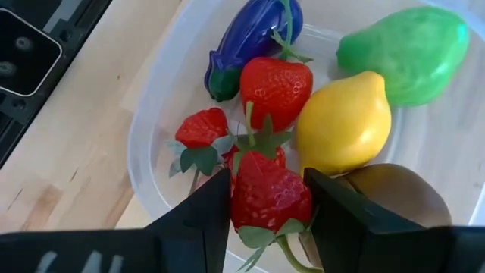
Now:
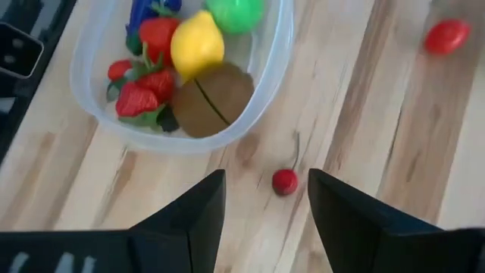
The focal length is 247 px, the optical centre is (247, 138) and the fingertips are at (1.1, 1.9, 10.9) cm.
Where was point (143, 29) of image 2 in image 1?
[249, 73]
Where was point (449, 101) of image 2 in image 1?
out of view
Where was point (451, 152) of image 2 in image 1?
out of view
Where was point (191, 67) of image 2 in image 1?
[341, 161]
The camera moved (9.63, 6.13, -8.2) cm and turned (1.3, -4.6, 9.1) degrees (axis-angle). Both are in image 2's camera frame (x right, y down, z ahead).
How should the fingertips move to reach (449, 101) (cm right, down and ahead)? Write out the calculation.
In image 1: out of view, so can't triangulate
Depth ≈ 19.3 cm
Right of the camera ≈ 16.0 cm
Down from the camera ≈ -2.9 cm
Offset = (right, down, depth) - fingertips = (16.0, -2.9, 19.3) - (1.1, 1.9, 10.9) = (14.9, -4.8, 8.4) cm
Would closing now pinch that exact spot? no
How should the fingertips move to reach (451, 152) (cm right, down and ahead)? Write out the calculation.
In image 1: out of view, so can't triangulate
Depth ≈ 18.7 cm
Right of the camera ≈ 15.6 cm
Down from the camera ≈ 1.1 cm
Offset = (right, down, depth) - fingertips = (15.6, 1.1, 18.7) - (1.1, 1.9, 10.9) = (14.5, -0.8, 7.8) cm
Would closing now pinch that exact spot? no
